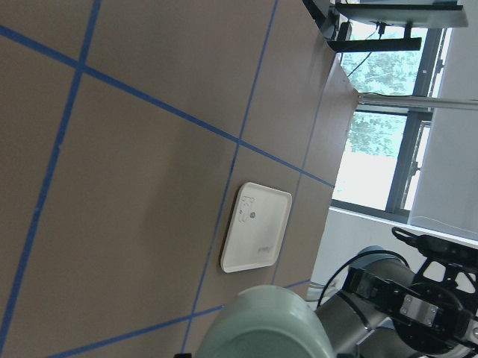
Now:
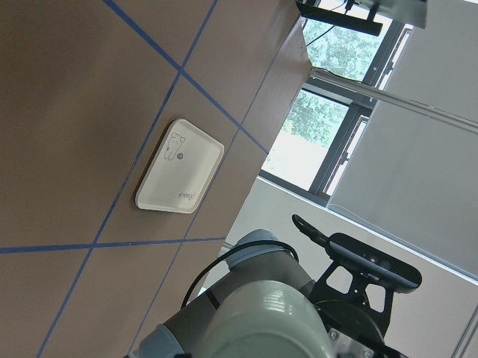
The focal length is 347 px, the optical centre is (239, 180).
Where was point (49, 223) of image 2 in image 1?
[155, 305]
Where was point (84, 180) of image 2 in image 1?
[176, 260]
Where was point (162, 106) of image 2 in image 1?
[229, 177]
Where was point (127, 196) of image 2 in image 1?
[213, 264]
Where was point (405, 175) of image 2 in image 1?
out of view
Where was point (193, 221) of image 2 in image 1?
[275, 271]
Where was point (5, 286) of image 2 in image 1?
out of view
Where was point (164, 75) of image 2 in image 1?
[226, 151]
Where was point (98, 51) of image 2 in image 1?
[170, 151]
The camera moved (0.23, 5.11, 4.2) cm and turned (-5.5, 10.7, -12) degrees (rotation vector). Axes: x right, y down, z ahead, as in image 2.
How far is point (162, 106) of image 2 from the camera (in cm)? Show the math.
In image 1: (229, 177)
Lens distortion: small
Corrected for the turn = (229, 177) rotated by (5.5, -10.7, 12) degrees = (168, 134)
Disparity in y = 134 - 106 = 28 px
Pixels from centre = 134 - 180 = -46 px
Depth = (focal length * move down - pixels from centre * move ahead) / disparity = (347 * 5.11 - (-46) * 4.2) / 28 = (1773.17 - (-193.2)) / 28 = 1966.37 / 28 = 70.2 cm
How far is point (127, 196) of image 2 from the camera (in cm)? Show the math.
In image 1: (213, 264)
Lens distortion: small
Corrected for the turn = (213, 264) rotated by (5.5, -10.7, 12) degrees = (134, 218)
Disparity in y = 218 - 196 = 22 px
Pixels from centre = 218 - 180 = 38 px
Depth = (focal length * move down - pixels from centre * move ahead) / disparity = (347 * 5.11 - 38 * 4.2) / 22 = (1773.17 - 159.6) / 22 = 1613.57 / 22 = 73.3 cm
